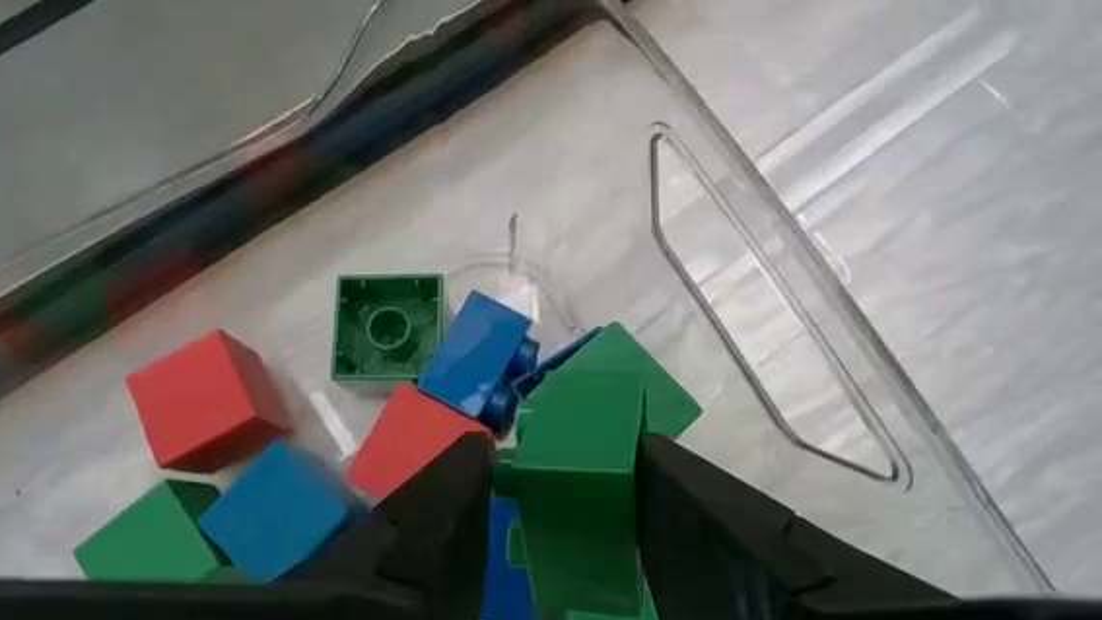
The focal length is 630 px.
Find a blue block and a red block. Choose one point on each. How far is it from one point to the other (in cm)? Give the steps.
Blue block: pixel (486, 350), depth ≈ 17.4 cm
Red block: pixel (210, 405), depth ≈ 17.6 cm
Offset across the image ≈ 7.9 cm
Depth offset = 17.6 - 17.4 = 0.2 cm
Total distance = √(offset across the image² + depth offset²) = √(7.9² + 0.2²) = 7.9 cm
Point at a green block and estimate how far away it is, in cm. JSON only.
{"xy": [150, 547], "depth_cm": 16.7}
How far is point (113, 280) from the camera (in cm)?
21.5
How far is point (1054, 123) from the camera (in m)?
0.221
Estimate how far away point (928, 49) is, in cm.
23.2
